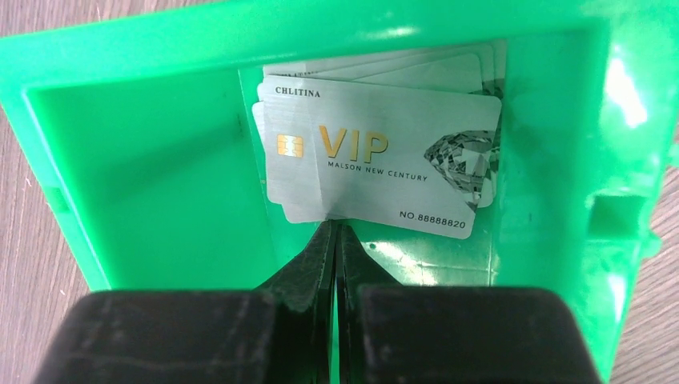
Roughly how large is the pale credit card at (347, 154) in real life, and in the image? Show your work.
True size ≈ 8.5 cm
Opposite edges: (265, 146), (487, 168)
Apparent size = sqrt((487 - 265)^2 + (168 - 146)^2) = 223 px
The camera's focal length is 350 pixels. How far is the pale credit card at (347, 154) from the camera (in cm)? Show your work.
Distance = focal length * true size / apparent size = 350 * 8.5 / 223 = 13.3 cm
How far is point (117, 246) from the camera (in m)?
0.089
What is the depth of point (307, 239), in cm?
16.0
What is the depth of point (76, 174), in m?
0.079
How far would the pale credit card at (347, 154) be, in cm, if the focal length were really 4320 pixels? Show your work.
Distance = focal length * true size / apparent size = 4320 * 8.5 / 223 = 164.7 cm
